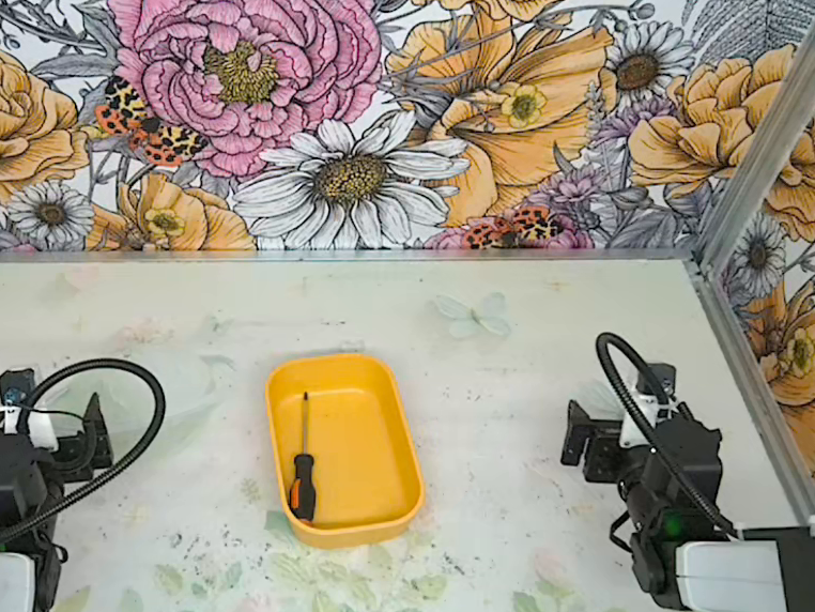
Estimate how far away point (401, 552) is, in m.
0.938
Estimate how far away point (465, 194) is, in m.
1.197
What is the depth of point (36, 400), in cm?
79.1
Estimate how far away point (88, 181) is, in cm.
117.6
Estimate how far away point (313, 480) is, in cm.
98.4
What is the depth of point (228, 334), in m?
1.151
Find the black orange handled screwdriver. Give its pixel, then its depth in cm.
(303, 503), 95.8 cm
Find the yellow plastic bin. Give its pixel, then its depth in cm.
(349, 413), 105.6 cm
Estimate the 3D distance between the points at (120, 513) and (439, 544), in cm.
37.7
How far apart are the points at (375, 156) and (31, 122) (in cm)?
47.3
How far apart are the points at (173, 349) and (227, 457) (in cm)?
19.7
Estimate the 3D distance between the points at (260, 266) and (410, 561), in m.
0.525
